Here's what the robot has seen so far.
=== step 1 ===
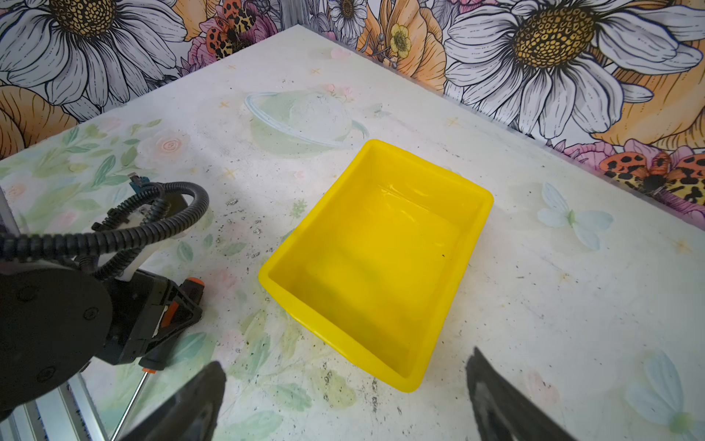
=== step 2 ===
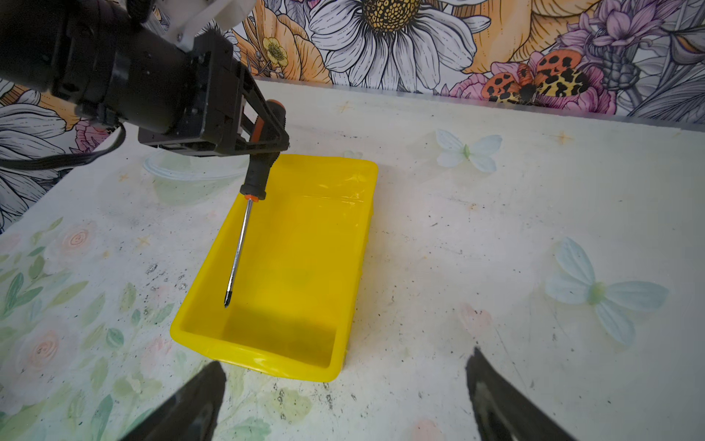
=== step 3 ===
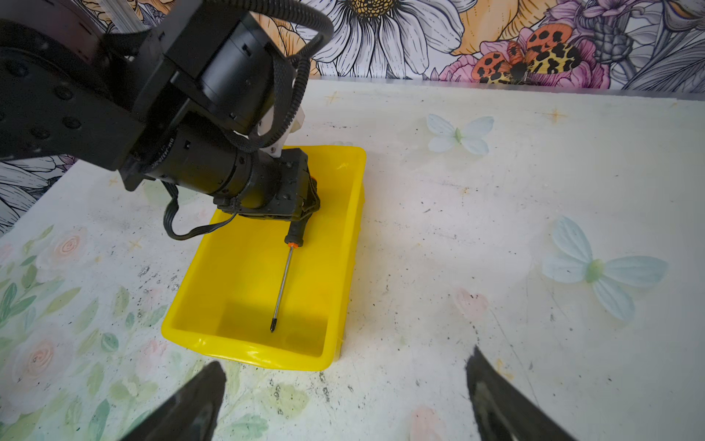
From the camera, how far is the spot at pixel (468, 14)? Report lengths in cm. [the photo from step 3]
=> roughly 39.2 cm
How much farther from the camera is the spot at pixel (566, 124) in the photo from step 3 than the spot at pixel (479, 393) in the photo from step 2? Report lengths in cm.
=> 28.7 cm
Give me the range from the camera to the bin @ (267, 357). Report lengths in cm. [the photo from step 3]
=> roughly 21.8 cm
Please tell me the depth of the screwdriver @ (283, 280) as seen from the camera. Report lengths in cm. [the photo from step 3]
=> roughly 32.5 cm
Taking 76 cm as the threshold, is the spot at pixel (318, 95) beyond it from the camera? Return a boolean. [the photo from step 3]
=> false
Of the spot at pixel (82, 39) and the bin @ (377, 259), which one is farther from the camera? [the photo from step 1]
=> the spot at pixel (82, 39)
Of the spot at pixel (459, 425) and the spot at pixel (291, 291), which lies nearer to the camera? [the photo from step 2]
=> the spot at pixel (459, 425)
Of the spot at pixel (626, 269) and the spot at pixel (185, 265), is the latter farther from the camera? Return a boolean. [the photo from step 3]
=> true
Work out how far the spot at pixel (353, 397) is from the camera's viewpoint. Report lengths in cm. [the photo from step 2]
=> roughly 26.5 cm
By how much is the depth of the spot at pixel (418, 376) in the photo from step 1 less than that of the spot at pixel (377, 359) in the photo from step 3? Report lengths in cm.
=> 5.9 cm
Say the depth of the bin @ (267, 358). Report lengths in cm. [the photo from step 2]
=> roughly 22.2 cm
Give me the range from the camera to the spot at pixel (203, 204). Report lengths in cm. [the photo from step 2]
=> roughly 42.9 cm
